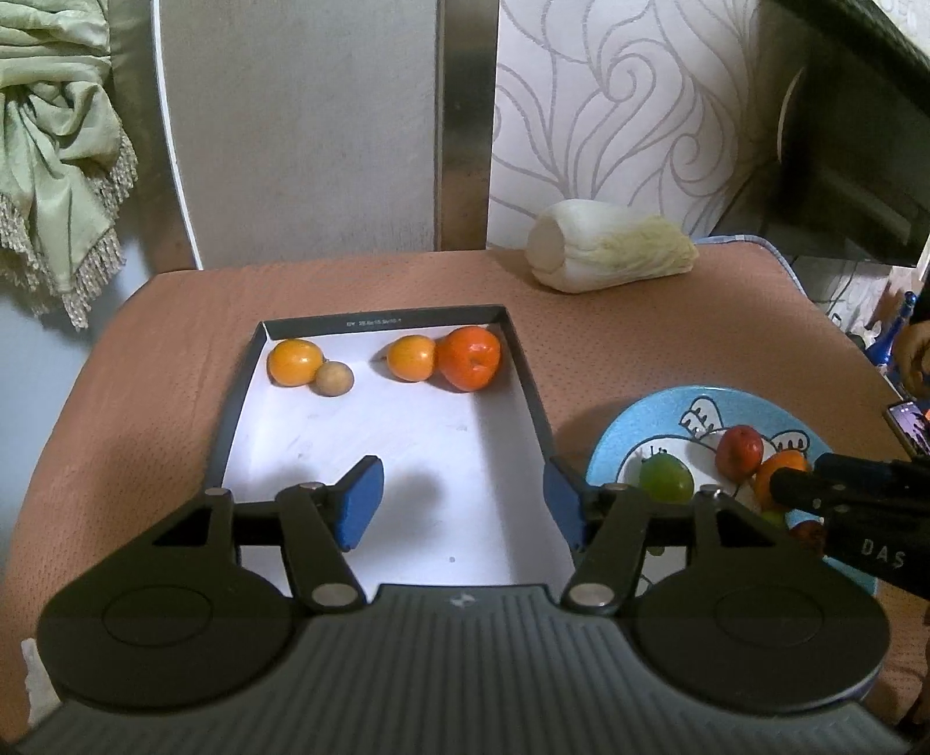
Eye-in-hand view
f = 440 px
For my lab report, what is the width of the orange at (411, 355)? Width-wise, the orange at (411, 355) comes in at 0.032 m.
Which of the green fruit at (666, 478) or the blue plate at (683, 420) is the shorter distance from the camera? Of the green fruit at (666, 478) and the blue plate at (683, 420), nearest the camera position is the green fruit.
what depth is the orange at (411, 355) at From the viewpoint of this photo, the orange at (411, 355) is 0.276 m away.
